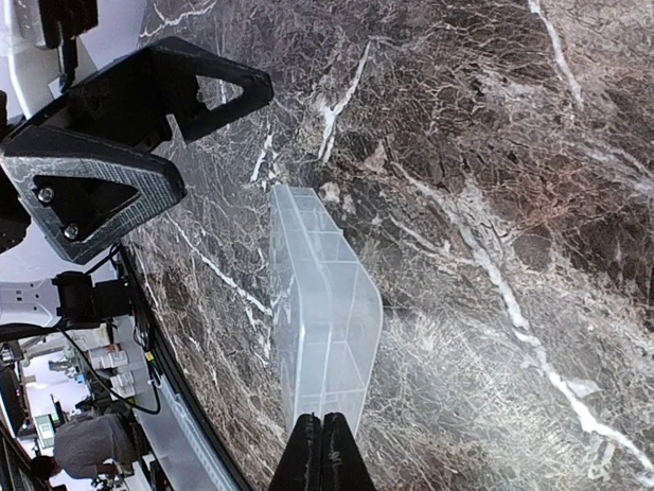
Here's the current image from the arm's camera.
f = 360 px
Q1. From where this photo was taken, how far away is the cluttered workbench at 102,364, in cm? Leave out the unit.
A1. 70.0

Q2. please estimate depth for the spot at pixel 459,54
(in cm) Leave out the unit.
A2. 13.2

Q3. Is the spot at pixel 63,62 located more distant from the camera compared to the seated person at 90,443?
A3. no

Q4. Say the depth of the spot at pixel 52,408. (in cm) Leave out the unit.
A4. 254.4

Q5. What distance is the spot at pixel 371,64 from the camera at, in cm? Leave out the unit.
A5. 16.6

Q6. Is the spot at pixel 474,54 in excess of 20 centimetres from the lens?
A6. no

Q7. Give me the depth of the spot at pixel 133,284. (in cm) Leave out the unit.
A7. 52.9

